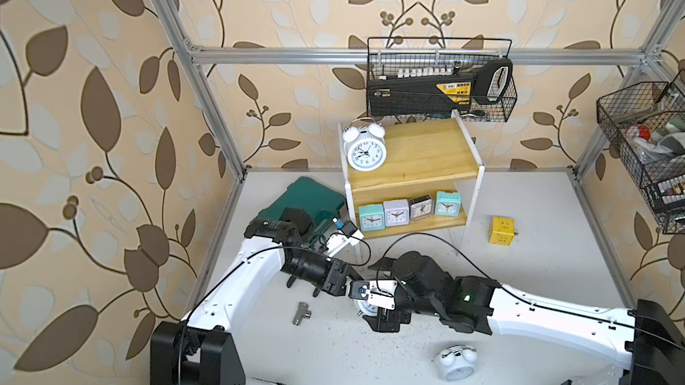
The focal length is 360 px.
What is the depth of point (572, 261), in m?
1.010
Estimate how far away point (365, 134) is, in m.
0.713
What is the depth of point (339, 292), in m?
0.681
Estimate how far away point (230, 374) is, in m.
0.435
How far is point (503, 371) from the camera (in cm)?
82.5
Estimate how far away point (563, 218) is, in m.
1.106
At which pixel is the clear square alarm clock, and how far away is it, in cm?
(420, 208), 87.5 cm
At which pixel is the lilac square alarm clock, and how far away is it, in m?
(397, 212), 0.861 m
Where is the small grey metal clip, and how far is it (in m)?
(302, 311), 0.899 m
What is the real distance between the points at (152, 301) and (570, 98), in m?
1.230
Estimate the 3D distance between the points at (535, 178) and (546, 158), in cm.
7.6
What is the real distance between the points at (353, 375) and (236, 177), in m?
0.797
